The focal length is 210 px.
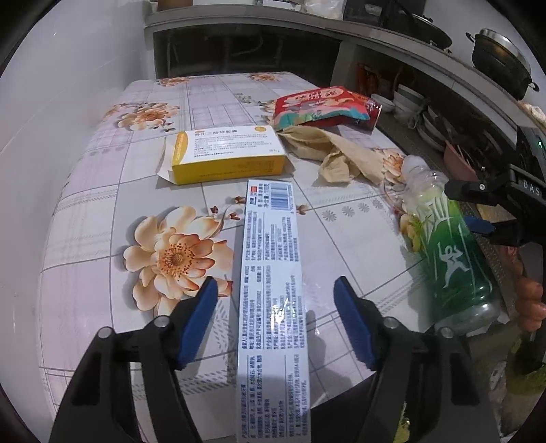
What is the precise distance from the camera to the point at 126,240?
0.501 feet

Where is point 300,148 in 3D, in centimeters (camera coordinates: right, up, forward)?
(3.3, 9.9, 24.1)

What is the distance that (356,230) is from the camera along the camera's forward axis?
0.635 feet

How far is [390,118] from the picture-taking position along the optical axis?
2.445ft

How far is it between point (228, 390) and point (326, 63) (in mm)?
1711

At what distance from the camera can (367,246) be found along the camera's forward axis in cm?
18.4

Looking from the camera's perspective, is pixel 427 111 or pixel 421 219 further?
pixel 427 111

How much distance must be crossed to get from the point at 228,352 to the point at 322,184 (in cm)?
18.9

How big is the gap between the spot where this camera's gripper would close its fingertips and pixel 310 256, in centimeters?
5.2

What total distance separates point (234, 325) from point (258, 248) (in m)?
0.059

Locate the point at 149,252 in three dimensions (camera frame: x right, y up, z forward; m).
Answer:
(-0.102, -0.019, 0.152)

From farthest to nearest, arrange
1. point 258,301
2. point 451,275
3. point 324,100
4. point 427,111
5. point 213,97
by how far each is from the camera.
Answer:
point 427,111
point 213,97
point 324,100
point 451,275
point 258,301

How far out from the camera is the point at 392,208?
0.222 metres

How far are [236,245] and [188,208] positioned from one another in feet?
0.201

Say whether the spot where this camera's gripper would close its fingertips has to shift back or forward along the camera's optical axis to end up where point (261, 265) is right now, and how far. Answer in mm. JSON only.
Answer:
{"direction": "back", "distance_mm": 20}

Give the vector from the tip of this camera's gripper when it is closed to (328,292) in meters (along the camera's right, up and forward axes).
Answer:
(0.043, -0.013, 0.023)

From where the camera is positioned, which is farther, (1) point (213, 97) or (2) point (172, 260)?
(1) point (213, 97)

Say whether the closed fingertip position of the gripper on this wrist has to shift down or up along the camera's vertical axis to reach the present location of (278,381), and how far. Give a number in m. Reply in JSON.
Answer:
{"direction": "down", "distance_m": 0.034}

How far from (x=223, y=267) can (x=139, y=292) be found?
7.0 cm

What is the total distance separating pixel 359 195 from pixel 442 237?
4.23 inches

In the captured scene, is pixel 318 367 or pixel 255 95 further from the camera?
pixel 255 95

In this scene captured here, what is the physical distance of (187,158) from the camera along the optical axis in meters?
0.181

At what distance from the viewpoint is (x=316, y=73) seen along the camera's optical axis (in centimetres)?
120.8

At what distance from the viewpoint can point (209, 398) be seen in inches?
3.84

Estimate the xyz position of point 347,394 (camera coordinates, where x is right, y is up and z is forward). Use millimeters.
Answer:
(52, -116, 107)

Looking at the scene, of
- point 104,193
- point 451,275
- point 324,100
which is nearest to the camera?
point 451,275

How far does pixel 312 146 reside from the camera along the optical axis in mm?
240
